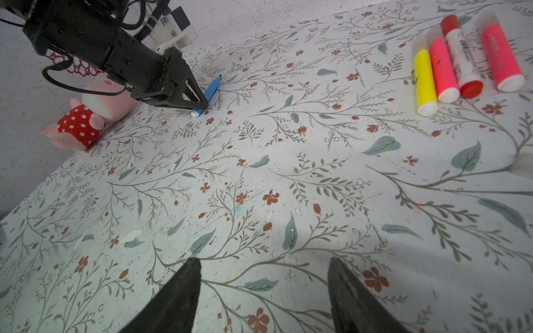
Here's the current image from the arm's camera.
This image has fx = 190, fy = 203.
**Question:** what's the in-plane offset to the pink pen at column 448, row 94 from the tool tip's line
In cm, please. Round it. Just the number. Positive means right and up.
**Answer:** +18, +6

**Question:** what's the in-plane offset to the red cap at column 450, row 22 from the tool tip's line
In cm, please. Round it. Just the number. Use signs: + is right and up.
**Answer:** +24, +13

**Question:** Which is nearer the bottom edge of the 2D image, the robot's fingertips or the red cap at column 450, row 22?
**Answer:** the robot's fingertips

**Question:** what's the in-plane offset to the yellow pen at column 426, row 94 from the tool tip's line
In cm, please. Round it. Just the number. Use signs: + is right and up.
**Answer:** +16, +6

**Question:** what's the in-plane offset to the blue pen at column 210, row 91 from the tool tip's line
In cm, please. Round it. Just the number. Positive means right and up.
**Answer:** -11, +4

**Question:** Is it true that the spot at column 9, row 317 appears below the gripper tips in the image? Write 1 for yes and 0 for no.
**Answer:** 1

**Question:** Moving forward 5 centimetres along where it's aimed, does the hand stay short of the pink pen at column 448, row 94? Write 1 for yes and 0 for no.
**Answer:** 1

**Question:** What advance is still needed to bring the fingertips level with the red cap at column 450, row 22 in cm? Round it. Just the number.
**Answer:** 22

